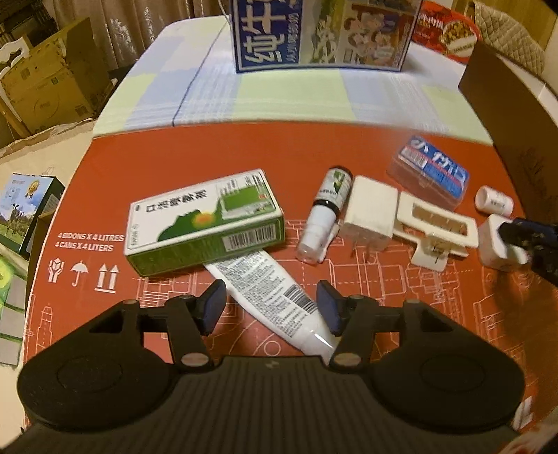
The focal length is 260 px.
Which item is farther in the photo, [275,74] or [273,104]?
[275,74]

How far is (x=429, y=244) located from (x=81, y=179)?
0.367m

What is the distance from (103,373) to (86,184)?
271 millimetres

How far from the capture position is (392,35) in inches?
11.39

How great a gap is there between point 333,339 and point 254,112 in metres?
0.253

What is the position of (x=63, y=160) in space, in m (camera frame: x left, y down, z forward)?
(0.681, -0.201, 0.634)

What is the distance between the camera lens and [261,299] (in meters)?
0.170

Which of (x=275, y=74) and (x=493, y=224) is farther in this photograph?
(x=275, y=74)

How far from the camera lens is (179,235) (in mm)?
166

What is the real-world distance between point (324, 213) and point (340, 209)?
0.017 m

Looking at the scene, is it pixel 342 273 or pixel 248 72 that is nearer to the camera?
pixel 342 273

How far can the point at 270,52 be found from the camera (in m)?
0.309

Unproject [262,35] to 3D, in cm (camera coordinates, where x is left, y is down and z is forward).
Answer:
(1.3, -24.8, 28.3)

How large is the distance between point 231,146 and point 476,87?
1.385 feet

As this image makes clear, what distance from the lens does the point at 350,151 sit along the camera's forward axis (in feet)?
0.852

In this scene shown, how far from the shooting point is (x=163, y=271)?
0.180 metres

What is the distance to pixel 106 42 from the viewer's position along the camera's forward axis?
1.056 m

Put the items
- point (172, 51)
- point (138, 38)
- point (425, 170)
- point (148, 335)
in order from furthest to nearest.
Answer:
point (138, 38), point (172, 51), point (425, 170), point (148, 335)

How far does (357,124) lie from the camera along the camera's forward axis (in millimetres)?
283

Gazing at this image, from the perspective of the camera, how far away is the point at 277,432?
0.038 meters

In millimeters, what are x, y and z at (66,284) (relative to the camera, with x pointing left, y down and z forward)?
(192, 58, 183)

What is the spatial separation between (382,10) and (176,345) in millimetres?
422

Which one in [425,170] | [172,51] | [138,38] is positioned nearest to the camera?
[425,170]
